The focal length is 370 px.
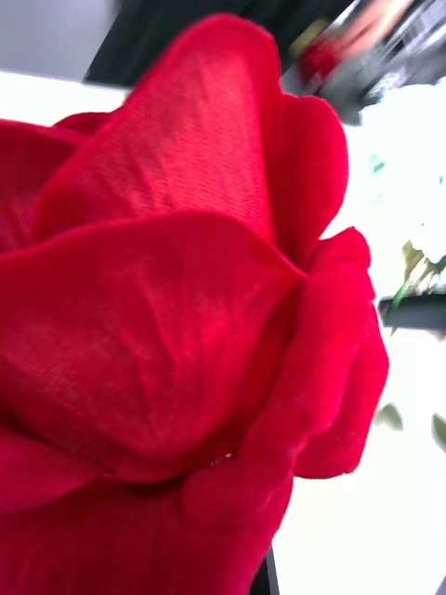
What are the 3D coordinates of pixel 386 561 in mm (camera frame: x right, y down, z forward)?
(206, 331, 450)

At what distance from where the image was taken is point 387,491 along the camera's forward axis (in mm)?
489

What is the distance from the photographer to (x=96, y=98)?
0.415 metres

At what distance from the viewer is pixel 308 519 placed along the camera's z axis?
0.406 meters

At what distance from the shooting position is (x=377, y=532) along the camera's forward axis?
18.02 inches

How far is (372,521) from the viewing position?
457 mm

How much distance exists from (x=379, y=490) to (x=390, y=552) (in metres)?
0.072

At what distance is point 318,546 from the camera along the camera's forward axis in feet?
1.321

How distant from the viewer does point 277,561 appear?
0.369 metres

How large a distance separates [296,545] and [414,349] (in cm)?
39.7

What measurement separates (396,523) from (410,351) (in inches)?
10.56

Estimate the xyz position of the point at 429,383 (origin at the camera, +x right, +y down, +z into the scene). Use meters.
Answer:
(0.361, 0.149, 0.627)

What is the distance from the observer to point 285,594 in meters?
0.364

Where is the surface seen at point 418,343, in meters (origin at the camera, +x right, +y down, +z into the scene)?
(0.351, 0.082, 0.645)

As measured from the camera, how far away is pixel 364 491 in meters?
0.465
